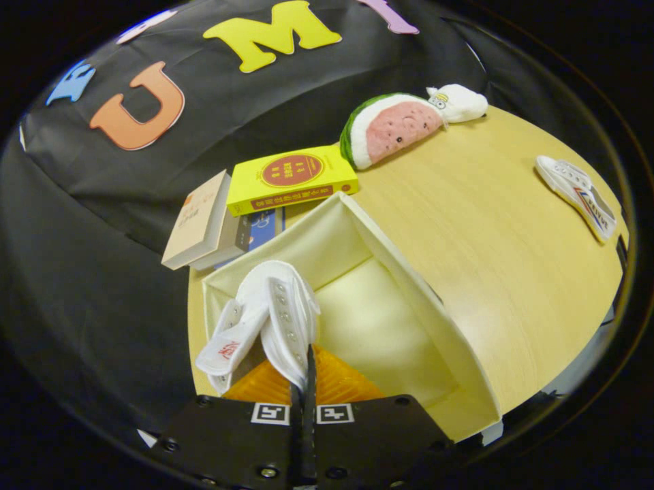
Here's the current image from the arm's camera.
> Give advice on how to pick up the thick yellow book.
Grip it firmly across its covers near the spine so it doesn't fall open.
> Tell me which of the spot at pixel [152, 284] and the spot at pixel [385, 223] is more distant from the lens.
spot at pixel [152, 284]
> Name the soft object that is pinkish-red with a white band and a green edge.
A watermelon-slice plush
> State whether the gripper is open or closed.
Closed on a white shoe
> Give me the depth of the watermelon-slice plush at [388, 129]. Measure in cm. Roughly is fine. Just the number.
38
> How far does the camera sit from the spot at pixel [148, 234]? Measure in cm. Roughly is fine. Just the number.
63
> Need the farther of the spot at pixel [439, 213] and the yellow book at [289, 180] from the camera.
yellow book at [289, 180]
